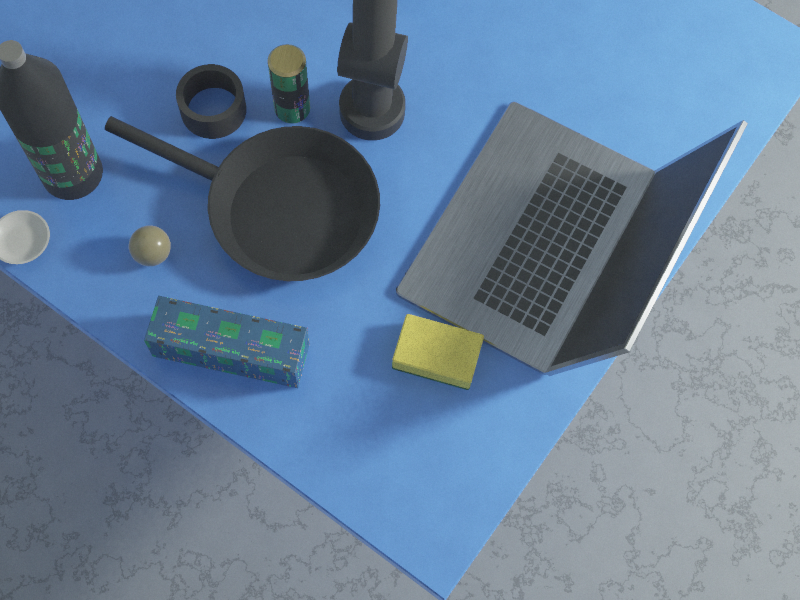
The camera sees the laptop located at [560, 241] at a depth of 1.6 meters.
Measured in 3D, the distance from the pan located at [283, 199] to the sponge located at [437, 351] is 0.3 meters.
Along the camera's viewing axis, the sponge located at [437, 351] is 1.5 meters out.
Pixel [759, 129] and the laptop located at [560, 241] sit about 0.4 meters from each other.
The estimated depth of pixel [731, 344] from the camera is 2.3 meters.
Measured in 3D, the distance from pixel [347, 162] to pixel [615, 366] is 0.8 meters.
